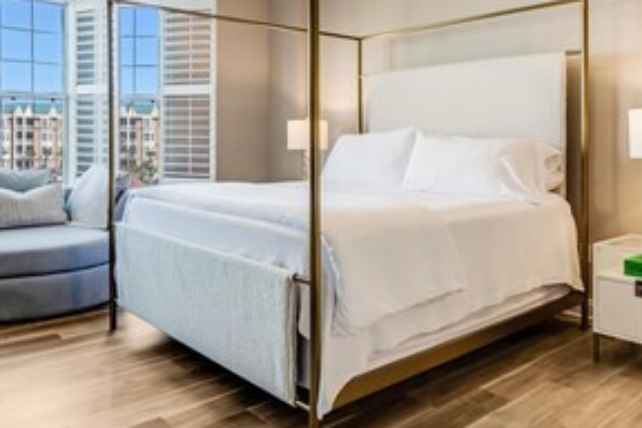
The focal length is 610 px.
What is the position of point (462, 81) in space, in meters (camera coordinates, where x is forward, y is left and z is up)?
(4.20, -1.01, 0.95)

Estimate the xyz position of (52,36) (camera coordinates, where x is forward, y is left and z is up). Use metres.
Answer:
(5.56, 2.45, 1.65)

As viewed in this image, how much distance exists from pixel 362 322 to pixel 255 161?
13.2 feet

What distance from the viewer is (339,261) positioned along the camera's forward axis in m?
2.32

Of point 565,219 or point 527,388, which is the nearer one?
point 527,388

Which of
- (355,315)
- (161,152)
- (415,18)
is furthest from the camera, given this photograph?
(161,152)

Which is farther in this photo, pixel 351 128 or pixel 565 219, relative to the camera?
pixel 351 128

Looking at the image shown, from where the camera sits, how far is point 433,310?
270 cm

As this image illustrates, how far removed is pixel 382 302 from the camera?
243cm

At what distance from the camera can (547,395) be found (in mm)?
2859

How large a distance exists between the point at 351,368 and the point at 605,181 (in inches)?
86.3

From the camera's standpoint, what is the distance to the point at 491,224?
2.97 metres

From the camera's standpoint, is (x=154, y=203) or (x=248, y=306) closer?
(x=248, y=306)

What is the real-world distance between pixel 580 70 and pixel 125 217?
9.68ft

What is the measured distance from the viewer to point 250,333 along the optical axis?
262 cm

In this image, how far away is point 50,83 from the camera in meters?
5.59

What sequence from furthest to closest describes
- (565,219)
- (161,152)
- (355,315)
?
(161,152)
(565,219)
(355,315)

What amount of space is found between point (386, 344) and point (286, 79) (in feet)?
13.1

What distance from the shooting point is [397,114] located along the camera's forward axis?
15.5ft

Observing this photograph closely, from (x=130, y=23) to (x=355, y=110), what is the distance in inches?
91.9

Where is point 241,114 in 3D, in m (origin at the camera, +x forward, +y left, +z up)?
(6.03, 0.77, 1.01)

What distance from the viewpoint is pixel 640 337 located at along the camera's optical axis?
119 inches

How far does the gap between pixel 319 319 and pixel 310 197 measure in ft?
1.46
